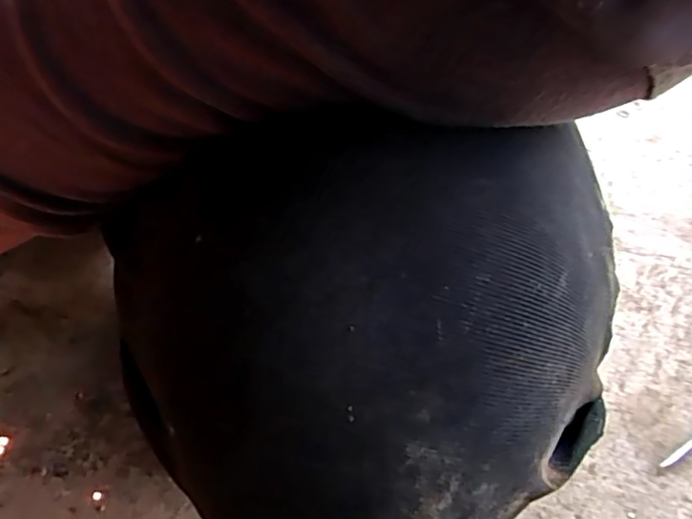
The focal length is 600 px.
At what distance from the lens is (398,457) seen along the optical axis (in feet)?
0.388

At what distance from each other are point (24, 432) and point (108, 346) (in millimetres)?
105

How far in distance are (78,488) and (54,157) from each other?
1.314ft

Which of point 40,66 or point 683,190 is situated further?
point 683,190

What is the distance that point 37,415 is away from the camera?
533 millimetres

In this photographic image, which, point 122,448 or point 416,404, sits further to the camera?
point 122,448

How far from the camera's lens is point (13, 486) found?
1.598 feet

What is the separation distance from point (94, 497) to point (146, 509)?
43mm

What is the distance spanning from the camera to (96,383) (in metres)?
0.561

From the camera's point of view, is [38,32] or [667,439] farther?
[667,439]

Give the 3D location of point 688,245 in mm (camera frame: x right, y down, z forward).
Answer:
(420, -17, 718)

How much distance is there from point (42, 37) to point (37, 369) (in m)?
0.493

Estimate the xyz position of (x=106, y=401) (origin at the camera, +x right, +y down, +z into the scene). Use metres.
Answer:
(-0.214, 0.127, 0.547)

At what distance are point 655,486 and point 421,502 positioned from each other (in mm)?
448

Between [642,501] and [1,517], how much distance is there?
0.497 metres

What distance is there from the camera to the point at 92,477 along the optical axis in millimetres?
493

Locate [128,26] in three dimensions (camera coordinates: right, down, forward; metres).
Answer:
(-0.049, -0.053, 0.138)

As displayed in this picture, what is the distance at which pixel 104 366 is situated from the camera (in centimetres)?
57.6

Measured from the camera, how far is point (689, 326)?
2.016 ft

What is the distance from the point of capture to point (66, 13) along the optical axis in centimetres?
14.6

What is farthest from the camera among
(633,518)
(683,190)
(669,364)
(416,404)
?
(683,190)

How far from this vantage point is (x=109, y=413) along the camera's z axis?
537 millimetres

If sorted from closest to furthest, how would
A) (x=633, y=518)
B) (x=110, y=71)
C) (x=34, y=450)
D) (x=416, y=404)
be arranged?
(x=416, y=404)
(x=110, y=71)
(x=633, y=518)
(x=34, y=450)
